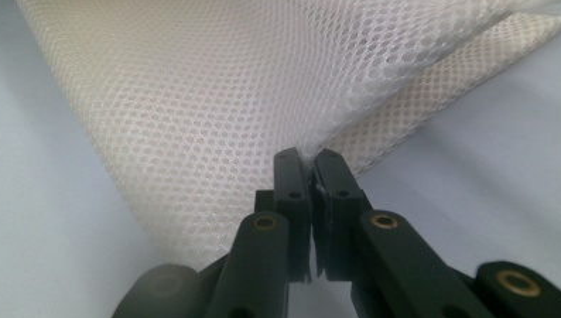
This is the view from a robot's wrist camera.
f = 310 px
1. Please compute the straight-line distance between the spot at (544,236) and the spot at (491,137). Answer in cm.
5.1
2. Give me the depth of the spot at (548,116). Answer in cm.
16.0
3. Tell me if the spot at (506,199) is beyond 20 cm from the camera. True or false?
False.
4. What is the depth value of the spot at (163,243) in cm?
11.2
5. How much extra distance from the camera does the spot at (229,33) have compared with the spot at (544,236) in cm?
5.6
